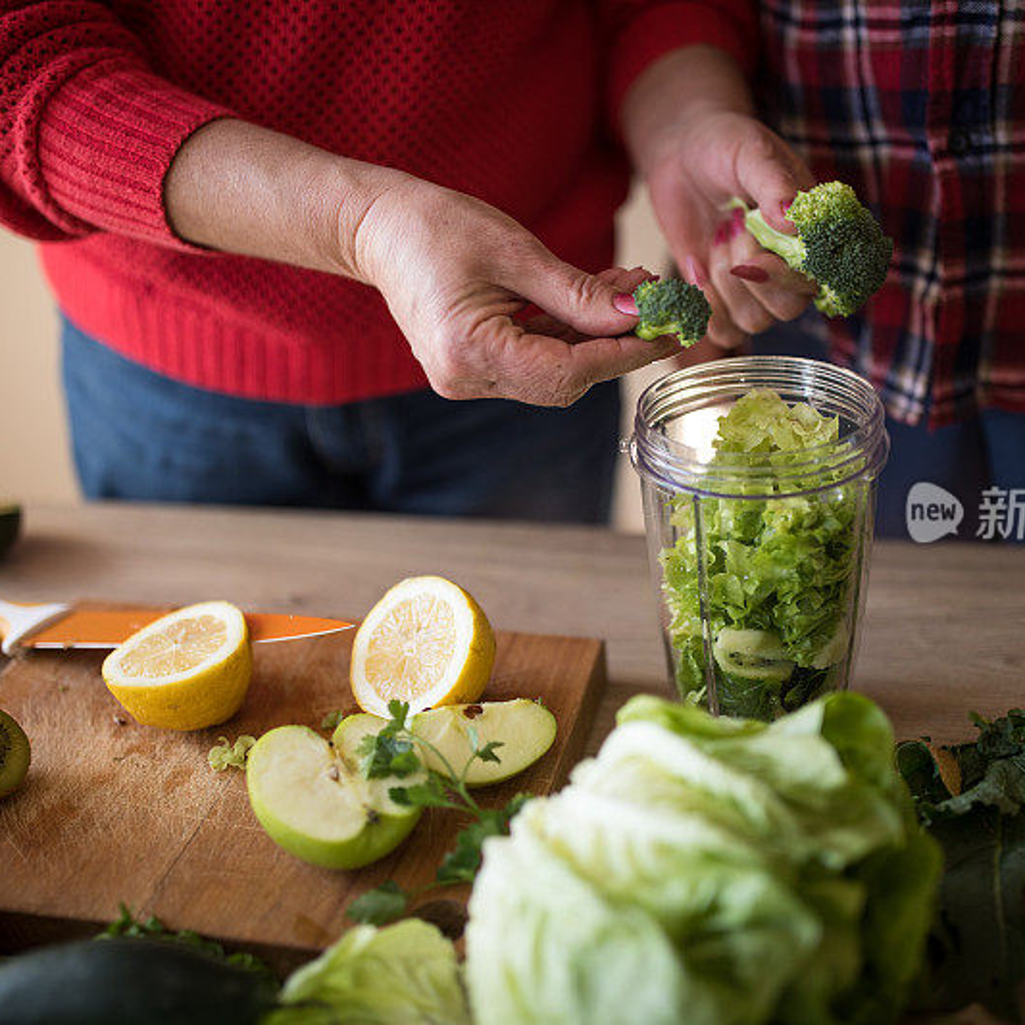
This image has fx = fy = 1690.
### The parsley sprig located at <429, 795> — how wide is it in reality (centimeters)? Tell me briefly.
Close to 6.2 cm.

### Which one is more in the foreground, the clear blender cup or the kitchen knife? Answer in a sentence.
Pretty sure it's the clear blender cup.

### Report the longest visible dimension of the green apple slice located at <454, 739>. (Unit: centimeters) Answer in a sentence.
My estimate is 9.4 cm.

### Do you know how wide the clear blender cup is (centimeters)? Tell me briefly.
Just about 9.5 cm.

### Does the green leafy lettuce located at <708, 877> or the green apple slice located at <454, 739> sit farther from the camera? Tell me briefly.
Probably the green apple slice.

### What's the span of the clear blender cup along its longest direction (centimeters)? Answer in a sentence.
It's about 15.4 cm long.

